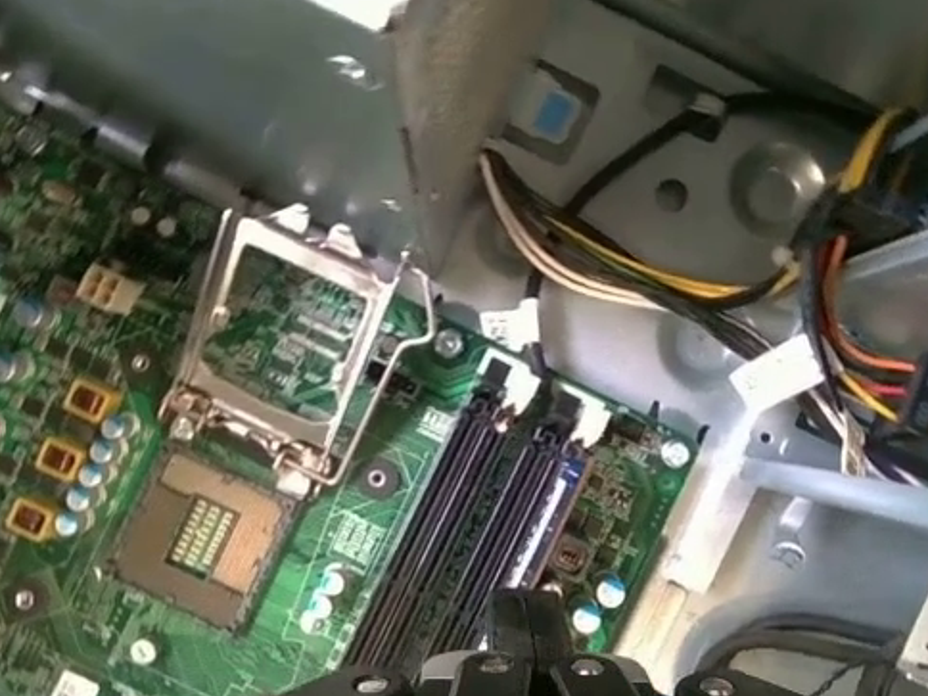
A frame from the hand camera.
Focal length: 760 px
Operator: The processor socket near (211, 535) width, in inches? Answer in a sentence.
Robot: The width of the processor socket near (211, 535) is 1.6 in.
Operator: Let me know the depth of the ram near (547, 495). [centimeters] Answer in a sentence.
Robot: Measured from the camera, the ram near (547, 495) is 21.0 cm away.
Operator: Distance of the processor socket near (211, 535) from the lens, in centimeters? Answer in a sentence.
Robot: From the lens, the processor socket near (211, 535) is about 21.6 cm away.
